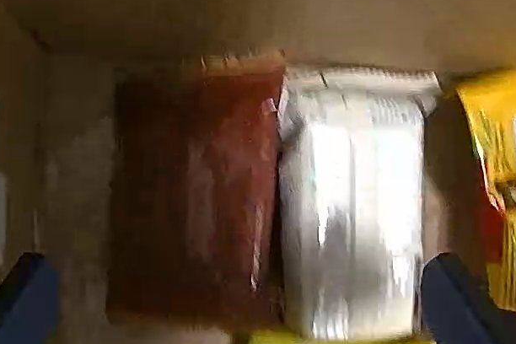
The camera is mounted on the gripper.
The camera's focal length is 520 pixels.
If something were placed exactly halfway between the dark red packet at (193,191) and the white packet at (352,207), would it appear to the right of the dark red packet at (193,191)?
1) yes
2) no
1
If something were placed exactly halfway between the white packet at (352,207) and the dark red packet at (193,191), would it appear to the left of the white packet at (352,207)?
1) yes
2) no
1
